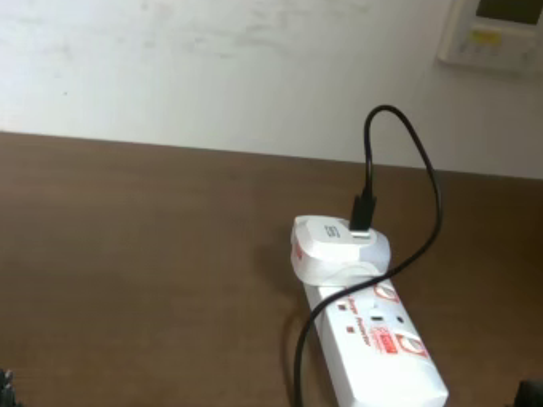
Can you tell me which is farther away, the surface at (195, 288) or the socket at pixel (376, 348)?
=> The surface at (195, 288).
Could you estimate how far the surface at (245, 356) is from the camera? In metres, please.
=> 0.339 metres.
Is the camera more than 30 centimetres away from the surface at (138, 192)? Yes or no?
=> Yes.
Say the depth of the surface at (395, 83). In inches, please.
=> 24.9 inches.
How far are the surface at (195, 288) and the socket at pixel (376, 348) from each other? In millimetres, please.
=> 143 millimetres.
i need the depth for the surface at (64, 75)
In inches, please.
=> 22.1 inches.
